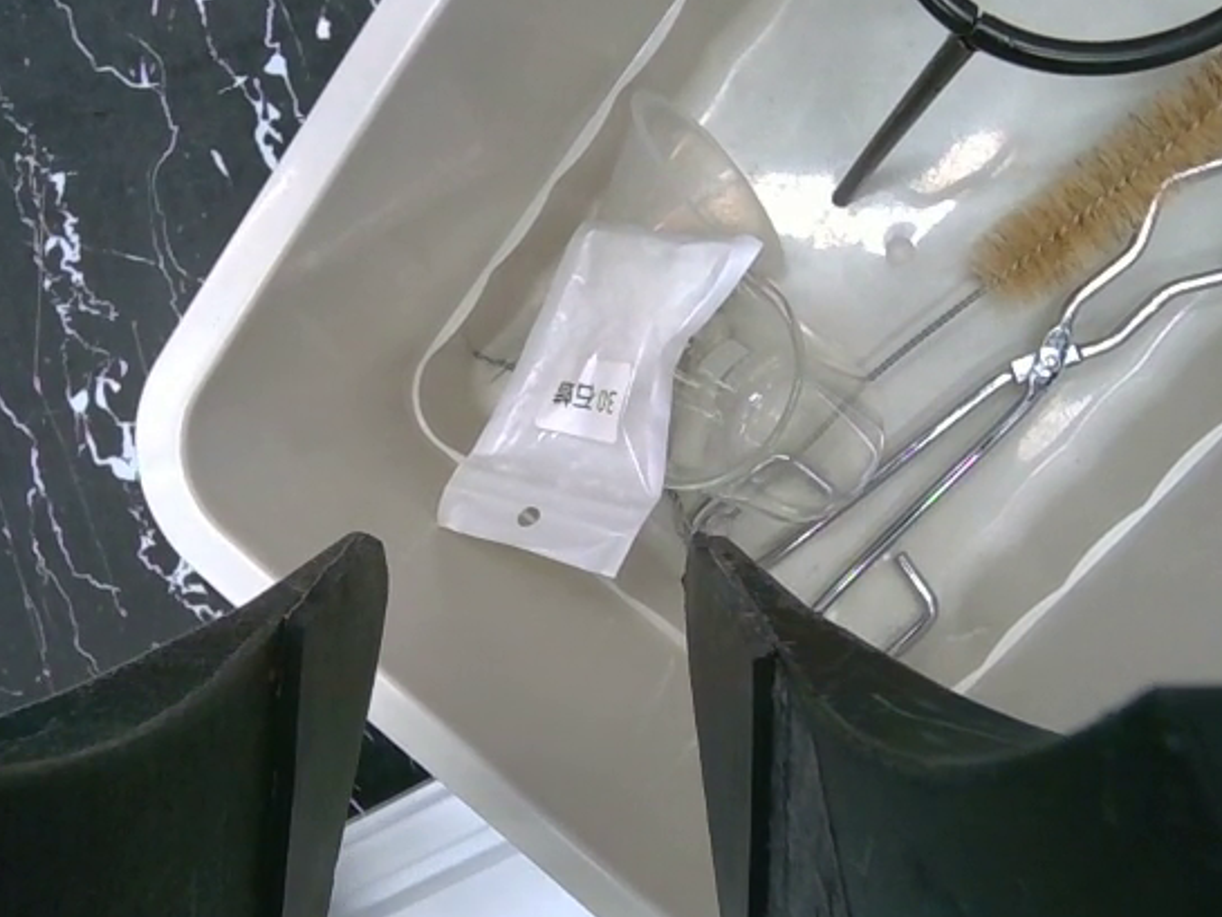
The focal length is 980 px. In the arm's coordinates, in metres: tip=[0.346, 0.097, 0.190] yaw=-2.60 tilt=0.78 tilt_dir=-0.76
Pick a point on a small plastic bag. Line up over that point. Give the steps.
Small plastic bag: pixel (554, 487)
Spot straight below the gripper: (631, 472)
Offset right in the image ≈ -0.019 m
Offset up in the image ≈ -0.004 m
Image right, in the arm's axes = (cos(yaw), sin(yaw)) = (cos(-2.60), sin(-2.60)) = (-0.857, -0.516)
Image up, in the arm's axes = (-sin(yaw), cos(yaw)) = (0.516, -0.857)
Move = offset right · image right + offset up · image up = -0.019 · (-0.857, -0.516) + (-0.004) · (0.516, -0.857) = (0.014, 0.013) m
Goal = tip + move = (0.346, 0.097) + (0.014, 0.013) = (0.360, 0.110) m
Distance to move = √(0.014² + 0.013²) = 0.019 m
Lined up already (within 0.02 m)? 0.019 < 0.02, so yes
